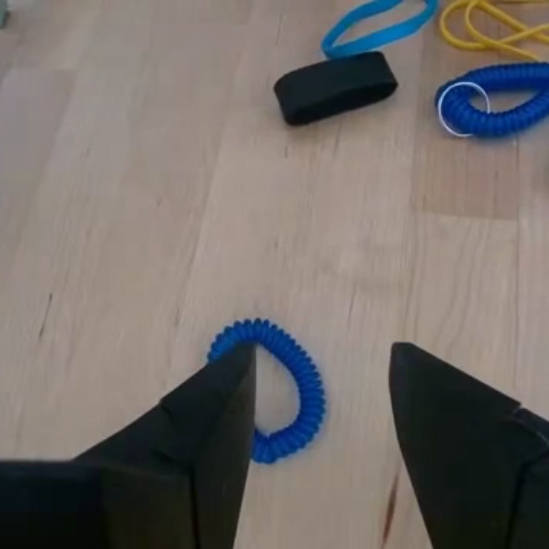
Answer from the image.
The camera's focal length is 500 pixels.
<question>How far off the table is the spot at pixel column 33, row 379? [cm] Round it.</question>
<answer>0</answer>
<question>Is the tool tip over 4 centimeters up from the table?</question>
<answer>Yes</answer>
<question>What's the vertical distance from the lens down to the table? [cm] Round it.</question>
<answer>21</answer>
